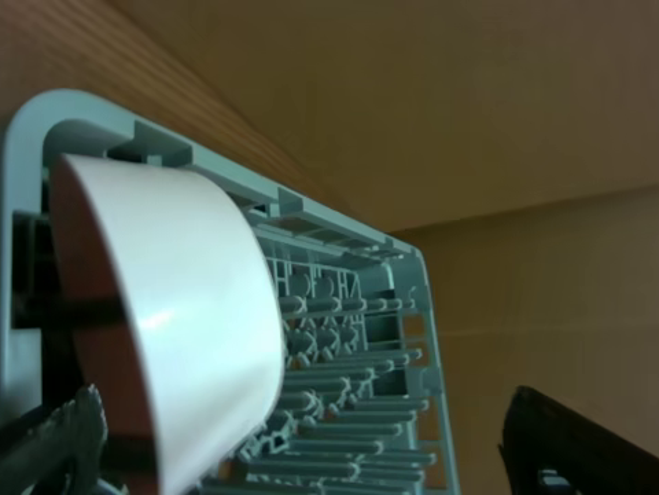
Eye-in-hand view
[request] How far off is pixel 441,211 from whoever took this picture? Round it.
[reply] ~0.67 m
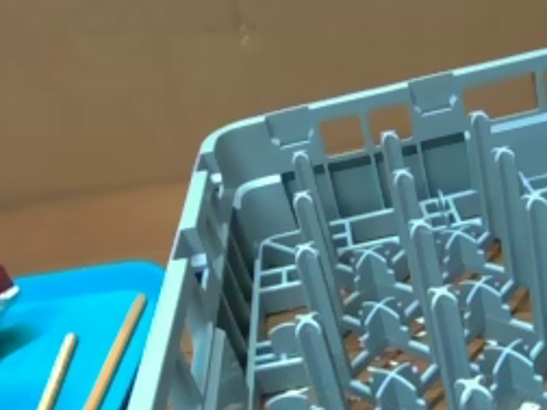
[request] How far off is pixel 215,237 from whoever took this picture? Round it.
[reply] ~0.38 m
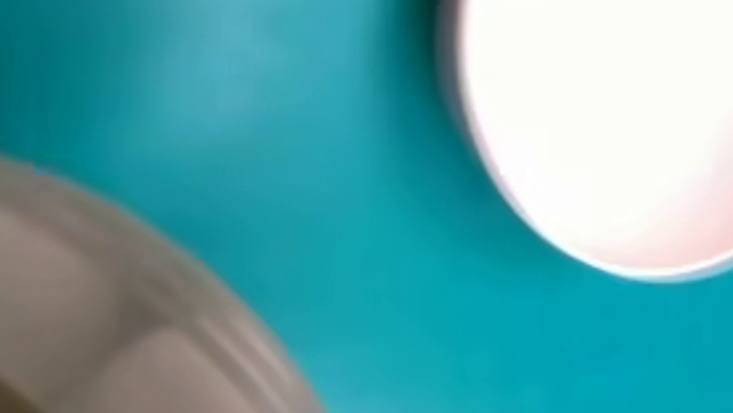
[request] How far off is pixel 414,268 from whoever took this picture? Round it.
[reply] ~0.26 m
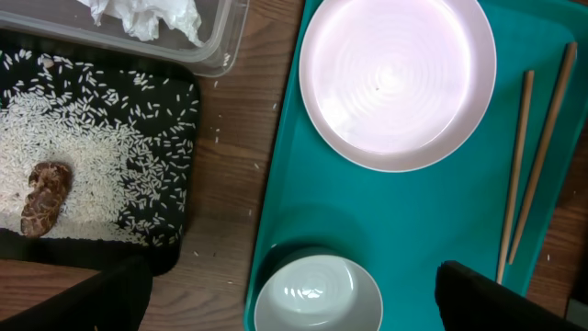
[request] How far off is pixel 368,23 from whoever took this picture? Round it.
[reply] ~0.28 m
